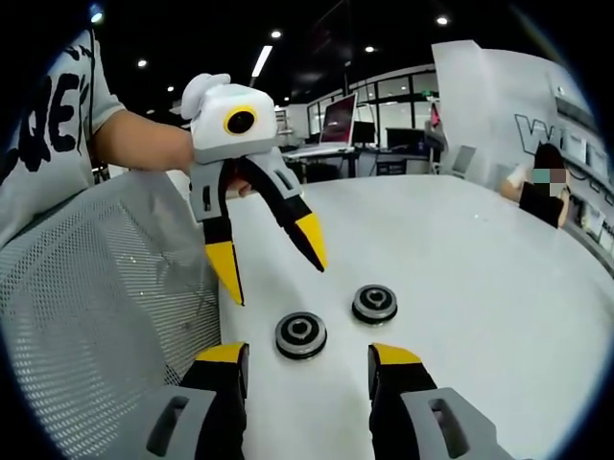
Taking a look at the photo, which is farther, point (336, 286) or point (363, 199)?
point (363, 199)

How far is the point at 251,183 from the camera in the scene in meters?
0.19

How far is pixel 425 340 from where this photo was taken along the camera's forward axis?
0.15 metres

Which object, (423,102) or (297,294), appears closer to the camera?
(297,294)

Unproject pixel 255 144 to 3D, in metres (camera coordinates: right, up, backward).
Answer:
(-0.048, 0.090, -0.161)

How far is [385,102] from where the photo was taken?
302.2 cm

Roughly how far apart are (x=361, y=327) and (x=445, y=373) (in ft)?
0.31

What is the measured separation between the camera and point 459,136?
157.3 cm

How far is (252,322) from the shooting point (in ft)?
0.61

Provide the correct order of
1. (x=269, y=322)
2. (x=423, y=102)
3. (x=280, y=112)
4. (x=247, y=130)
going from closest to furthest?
1. (x=247, y=130)
2. (x=269, y=322)
3. (x=423, y=102)
4. (x=280, y=112)

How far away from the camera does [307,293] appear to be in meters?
0.22

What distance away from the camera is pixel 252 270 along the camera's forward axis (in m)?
0.26

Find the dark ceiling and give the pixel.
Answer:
[317, 43]

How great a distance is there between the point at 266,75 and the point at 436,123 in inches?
123.60

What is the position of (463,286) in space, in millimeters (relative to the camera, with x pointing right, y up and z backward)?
(200, -54, -201)

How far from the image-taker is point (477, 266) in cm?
22.8

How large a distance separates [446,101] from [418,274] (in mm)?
2610

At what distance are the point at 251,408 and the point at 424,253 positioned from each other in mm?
294
